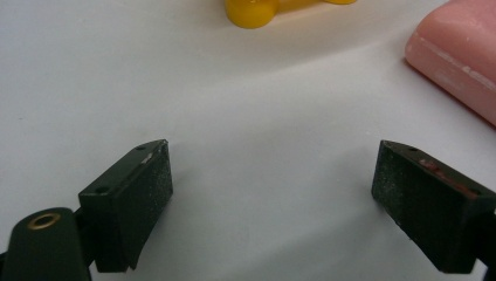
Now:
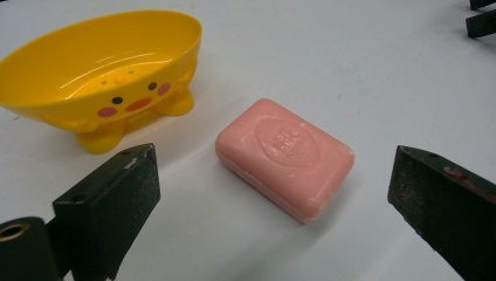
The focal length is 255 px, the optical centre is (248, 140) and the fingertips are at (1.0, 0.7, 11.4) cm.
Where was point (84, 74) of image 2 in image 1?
out of view
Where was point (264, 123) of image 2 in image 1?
out of view
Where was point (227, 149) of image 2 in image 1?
[445, 30]
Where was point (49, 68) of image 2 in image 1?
out of view
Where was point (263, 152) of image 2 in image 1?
out of view
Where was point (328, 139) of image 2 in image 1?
out of view
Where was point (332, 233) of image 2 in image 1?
out of view
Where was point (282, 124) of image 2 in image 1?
out of view
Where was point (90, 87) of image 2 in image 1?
out of view
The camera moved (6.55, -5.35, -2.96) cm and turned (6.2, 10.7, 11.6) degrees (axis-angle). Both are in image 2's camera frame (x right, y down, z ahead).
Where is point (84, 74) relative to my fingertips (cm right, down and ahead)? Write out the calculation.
Match in image 1: out of view, so can't triangulate
Depth by eye ≈ 17.8 cm
Right of the camera = (x - centre x) × depth / focal length = (84 - 248) × 17.8 / 255 = -11.4 cm
Down from the camera = (y - centre y) × depth / focal length = (74 - 140) × 17.8 / 255 = -4.6 cm
Offset = (right, down, depth) - fingertips = (-11.4, -4.6, 17.8) - (1.0, 0.7, 11.4) = (-12.4, -5.3, 6.4) cm
Between the fingers? no
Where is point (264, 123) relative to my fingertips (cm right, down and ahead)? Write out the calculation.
Match in image 1: out of view, so can't triangulate
Depth by eye ≈ 16.2 cm
Right of the camera = (x - centre x) × depth / focal length = (264 - 248) × 16.2 / 255 = 1.0 cm
Down from the camera = (y - centre y) × depth / focal length = (123 - 140) × 16.2 / 255 = -1.1 cm
Offset = (right, down, depth) - fingertips = (1.0, -1.1, 16.2) - (1.0, 0.7, 11.4) = (0.0, -1.8, 4.8) cm
Between the fingers? no
